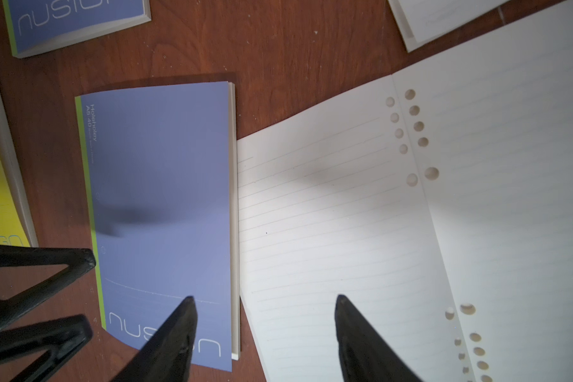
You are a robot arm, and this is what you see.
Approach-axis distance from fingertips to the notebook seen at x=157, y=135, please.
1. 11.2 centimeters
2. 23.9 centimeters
1
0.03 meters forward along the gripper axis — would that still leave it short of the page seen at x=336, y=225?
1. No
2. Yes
2
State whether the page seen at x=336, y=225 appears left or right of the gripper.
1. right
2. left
1
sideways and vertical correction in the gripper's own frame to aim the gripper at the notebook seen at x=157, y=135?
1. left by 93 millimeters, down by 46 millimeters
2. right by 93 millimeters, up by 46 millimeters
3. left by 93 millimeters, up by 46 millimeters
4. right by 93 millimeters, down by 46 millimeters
3
